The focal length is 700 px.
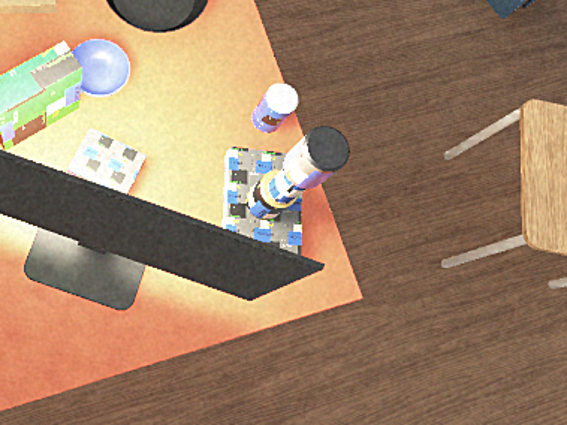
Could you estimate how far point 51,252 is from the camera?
4.236 ft

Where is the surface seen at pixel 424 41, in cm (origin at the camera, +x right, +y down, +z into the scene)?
(51.2, -62.9, 263.2)

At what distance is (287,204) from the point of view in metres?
1.314

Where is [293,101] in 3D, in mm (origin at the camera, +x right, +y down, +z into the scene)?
(22, -221, 1395)

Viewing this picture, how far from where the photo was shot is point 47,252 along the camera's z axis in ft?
4.228

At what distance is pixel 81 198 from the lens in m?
0.945

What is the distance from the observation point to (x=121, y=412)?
6.602 feet

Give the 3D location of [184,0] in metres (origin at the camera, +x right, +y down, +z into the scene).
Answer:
(-0.214, -0.469, 1.508)

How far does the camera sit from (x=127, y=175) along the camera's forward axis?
52.76 inches

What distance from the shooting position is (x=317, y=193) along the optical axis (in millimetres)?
1498

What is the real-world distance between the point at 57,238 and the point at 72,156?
6.77 inches

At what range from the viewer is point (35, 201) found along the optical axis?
1.034 meters

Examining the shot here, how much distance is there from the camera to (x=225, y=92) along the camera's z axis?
4.886 feet
